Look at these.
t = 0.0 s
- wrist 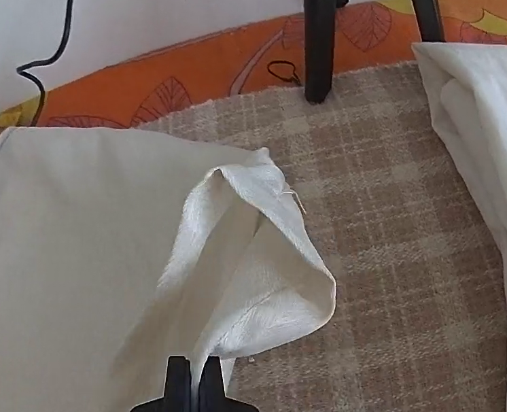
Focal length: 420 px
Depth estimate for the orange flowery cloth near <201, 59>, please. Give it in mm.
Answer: 264
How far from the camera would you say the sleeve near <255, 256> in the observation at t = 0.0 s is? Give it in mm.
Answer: 128
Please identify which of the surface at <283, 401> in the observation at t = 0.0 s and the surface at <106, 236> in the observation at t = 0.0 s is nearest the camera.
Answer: surface at <283, 401> in the observation at t = 0.0 s
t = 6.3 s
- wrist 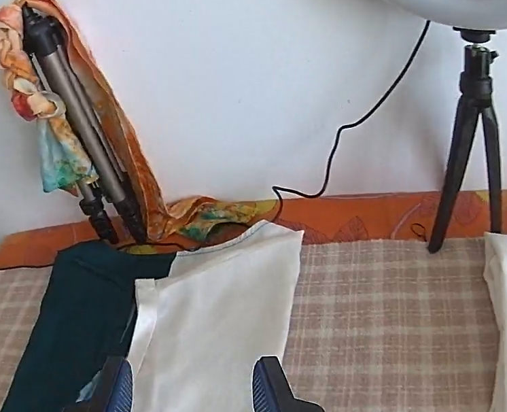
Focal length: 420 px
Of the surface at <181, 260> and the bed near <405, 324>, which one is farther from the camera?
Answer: surface at <181, 260>
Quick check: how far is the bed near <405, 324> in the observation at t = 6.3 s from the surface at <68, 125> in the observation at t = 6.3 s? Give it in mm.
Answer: 390
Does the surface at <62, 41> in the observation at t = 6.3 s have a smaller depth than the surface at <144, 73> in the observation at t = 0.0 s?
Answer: no
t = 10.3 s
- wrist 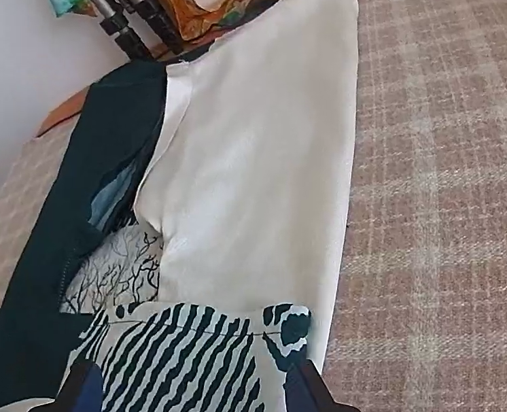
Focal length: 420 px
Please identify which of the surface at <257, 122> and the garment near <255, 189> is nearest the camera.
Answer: garment near <255, 189>
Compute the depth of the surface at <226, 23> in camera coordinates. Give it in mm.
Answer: 401
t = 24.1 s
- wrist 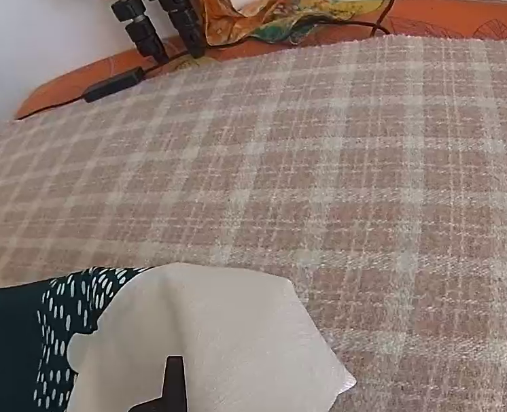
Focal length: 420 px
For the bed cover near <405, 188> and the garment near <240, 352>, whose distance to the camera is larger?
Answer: bed cover
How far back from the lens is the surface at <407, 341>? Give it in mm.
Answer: 160
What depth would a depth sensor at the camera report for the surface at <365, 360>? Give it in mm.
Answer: 161
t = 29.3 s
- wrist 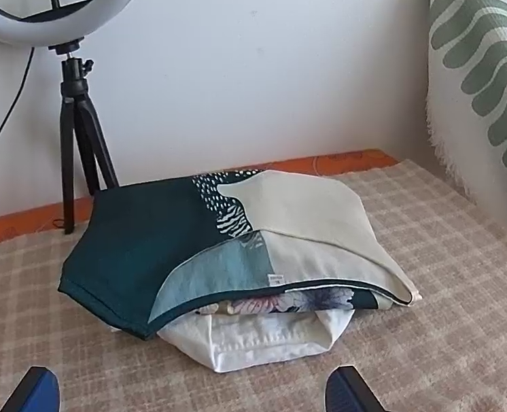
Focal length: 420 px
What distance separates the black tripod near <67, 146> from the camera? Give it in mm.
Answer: 443
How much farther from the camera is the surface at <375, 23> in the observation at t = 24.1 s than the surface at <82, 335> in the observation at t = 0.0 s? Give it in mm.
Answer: 137
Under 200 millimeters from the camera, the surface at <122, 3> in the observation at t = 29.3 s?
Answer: no
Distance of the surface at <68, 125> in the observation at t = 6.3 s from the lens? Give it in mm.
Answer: 412
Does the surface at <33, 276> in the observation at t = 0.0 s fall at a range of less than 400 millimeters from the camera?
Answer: yes
